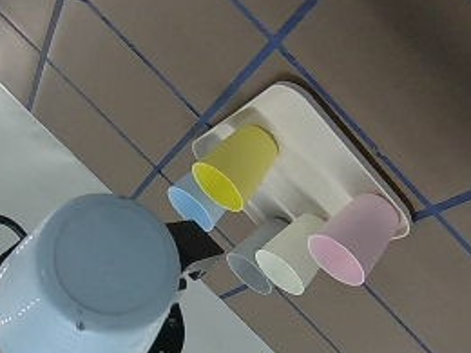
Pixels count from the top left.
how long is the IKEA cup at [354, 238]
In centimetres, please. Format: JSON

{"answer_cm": 10.3}

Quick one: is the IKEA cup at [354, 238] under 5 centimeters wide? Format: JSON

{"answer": false}

